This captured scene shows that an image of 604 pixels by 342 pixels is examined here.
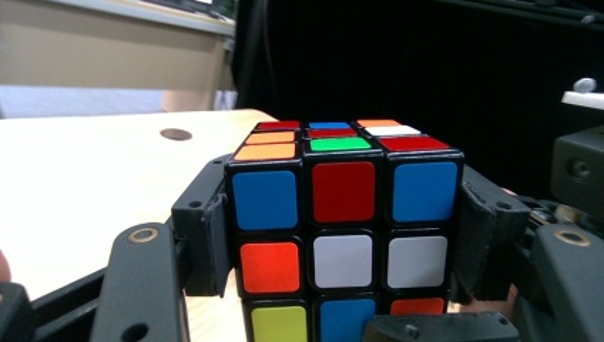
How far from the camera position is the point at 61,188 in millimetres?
301

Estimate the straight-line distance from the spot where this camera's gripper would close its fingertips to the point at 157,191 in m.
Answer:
0.28

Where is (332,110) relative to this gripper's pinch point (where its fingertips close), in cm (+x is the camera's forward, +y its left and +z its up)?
(130.7, -13.2, 27.8)

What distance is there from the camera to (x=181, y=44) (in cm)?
164.2

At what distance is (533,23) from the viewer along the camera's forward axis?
2.959 feet

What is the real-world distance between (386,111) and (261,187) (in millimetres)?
1254

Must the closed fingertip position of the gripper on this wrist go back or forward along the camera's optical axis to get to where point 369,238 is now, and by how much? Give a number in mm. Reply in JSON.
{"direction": "back", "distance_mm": 27}

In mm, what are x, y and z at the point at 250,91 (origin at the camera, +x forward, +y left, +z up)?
(1576, 263, 402)

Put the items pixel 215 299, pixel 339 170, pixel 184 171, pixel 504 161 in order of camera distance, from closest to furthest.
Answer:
pixel 339 170 < pixel 215 299 < pixel 184 171 < pixel 504 161

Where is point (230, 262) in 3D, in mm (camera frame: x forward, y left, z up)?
(88, 20, -26)

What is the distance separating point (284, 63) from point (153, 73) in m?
0.68

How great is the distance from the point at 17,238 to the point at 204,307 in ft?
0.51

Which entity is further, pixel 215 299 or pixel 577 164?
pixel 215 299

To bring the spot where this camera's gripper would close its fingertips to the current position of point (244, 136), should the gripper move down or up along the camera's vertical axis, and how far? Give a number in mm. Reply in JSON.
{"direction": "up", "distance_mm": 63}

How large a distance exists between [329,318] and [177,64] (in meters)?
1.83

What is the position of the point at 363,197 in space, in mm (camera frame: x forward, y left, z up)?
(82, -16, -7)

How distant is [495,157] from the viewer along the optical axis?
1.05 meters

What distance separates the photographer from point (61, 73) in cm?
130.2

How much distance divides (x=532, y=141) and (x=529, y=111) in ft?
0.31

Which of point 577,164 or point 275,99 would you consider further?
point 275,99

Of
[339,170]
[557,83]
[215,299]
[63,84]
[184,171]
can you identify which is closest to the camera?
[339,170]

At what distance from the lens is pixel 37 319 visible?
61 mm

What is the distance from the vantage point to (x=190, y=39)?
1.66 m

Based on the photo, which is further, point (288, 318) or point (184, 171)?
point (184, 171)

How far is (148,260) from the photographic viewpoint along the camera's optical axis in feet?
0.21

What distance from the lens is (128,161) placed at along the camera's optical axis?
0.38 m
